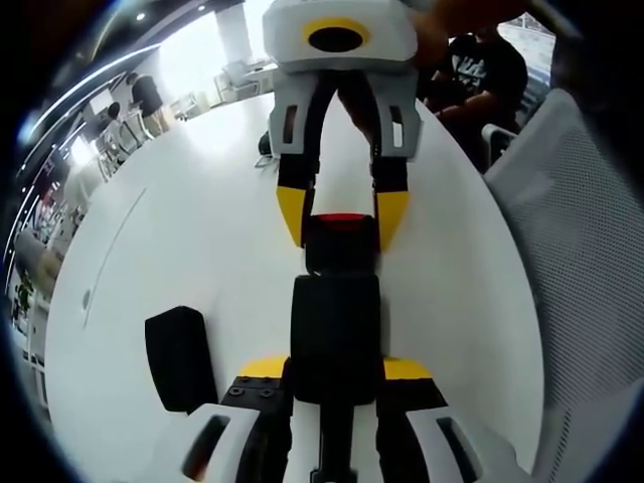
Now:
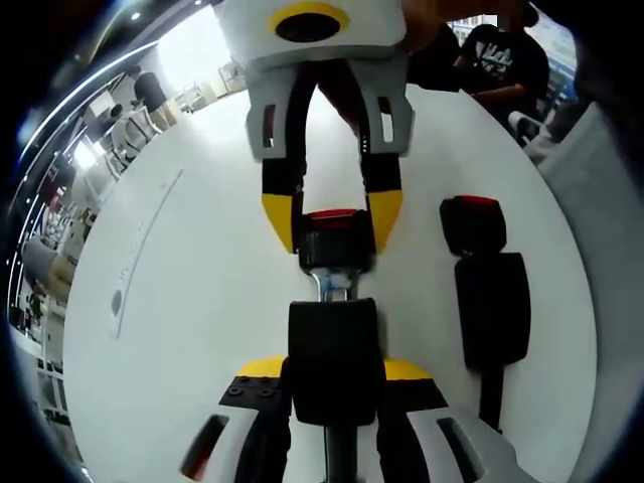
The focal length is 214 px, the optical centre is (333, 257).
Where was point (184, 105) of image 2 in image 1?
[178, 112]
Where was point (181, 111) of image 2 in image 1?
[175, 118]
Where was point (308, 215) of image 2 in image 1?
moved
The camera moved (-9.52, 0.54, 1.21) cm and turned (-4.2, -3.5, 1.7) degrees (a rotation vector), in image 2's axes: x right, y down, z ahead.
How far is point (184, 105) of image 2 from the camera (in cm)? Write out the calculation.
In image 1: (178, 112)
Lens distortion: too large to triangulate
Depth ≈ 250.4 cm
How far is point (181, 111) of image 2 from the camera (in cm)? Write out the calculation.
In image 1: (175, 118)
Lens distortion: too large to triangulate
Depth ≈ 239.5 cm
